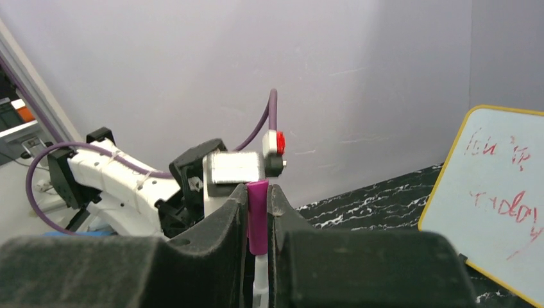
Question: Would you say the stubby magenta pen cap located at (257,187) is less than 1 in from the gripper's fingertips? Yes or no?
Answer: Yes.

